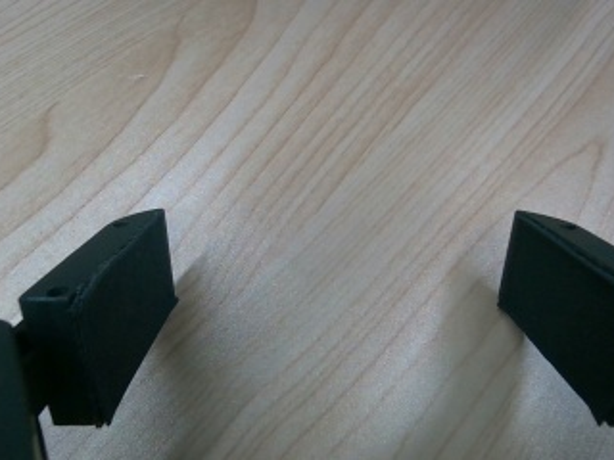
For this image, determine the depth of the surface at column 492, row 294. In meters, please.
0.103m.
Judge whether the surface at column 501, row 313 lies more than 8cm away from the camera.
Yes.
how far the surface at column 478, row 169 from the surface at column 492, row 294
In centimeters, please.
3.7cm.
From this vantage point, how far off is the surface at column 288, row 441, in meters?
0.089m.
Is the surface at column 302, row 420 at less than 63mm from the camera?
No.
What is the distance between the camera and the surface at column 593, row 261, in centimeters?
7.0cm.
